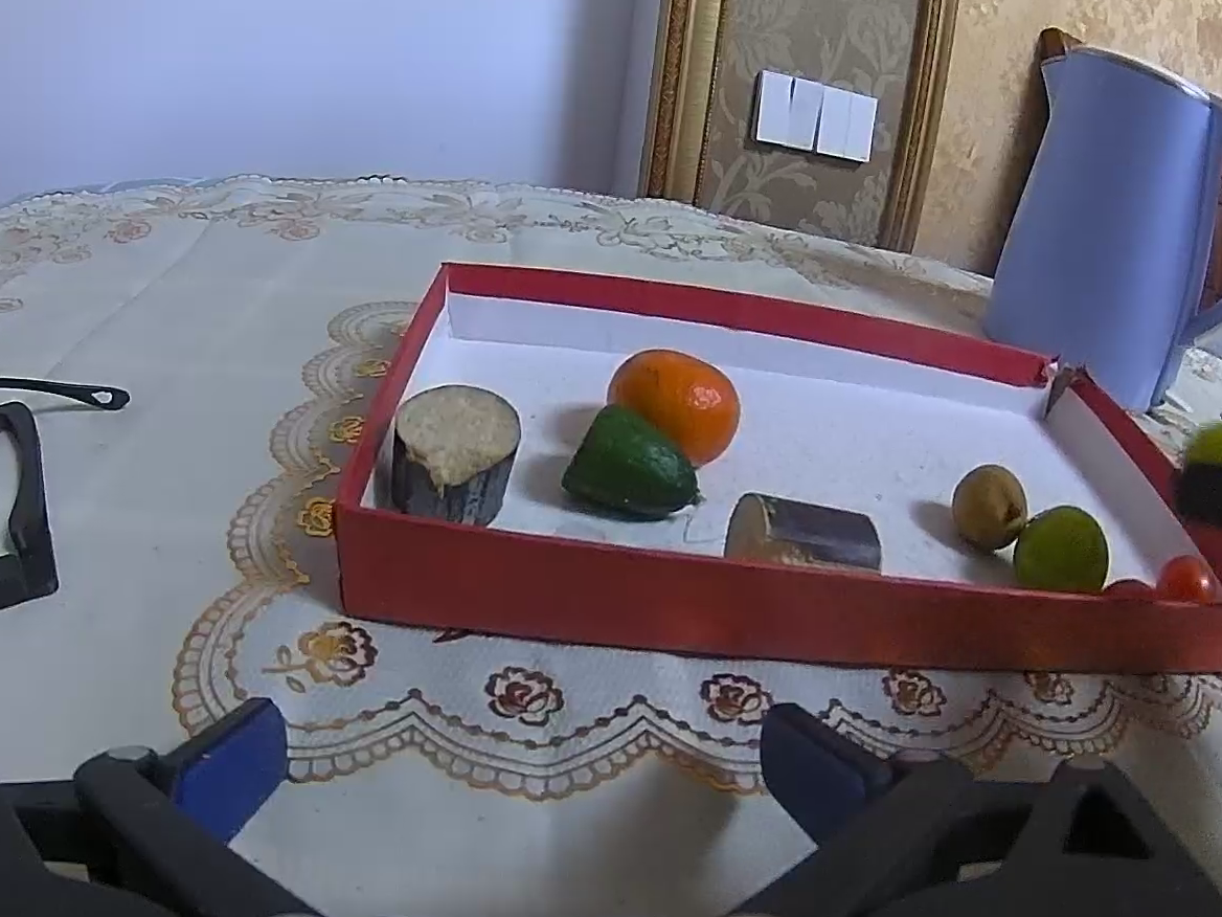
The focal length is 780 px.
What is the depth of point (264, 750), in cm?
12.5
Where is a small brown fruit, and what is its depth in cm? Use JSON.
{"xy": [991, 509], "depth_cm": 22.9}
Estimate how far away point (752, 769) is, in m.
0.162
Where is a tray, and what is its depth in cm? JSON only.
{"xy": [868, 415], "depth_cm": 30.9}
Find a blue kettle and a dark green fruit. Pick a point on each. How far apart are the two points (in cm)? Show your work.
Blue kettle: pixel (1101, 272), depth ~ 37.0 cm
Dark green fruit: pixel (625, 467), depth ~ 22.0 cm
Gap across the image ~ 35.6 cm
Depth gap = 37.0 - 22.0 = 15.0 cm
Straight-line distance = sqrt(gap across the image**2 + depth gap**2) = sqrt(35.6**2 + 15.0**2) = 38.6 cm
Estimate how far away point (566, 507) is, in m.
0.234
